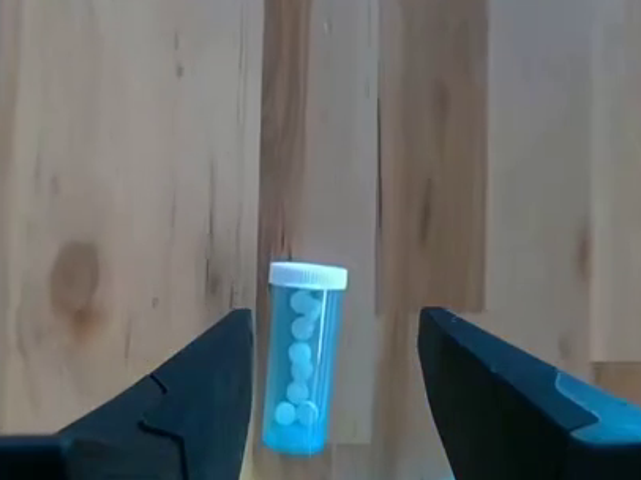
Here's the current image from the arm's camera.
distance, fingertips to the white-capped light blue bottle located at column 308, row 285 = 6 centimeters.
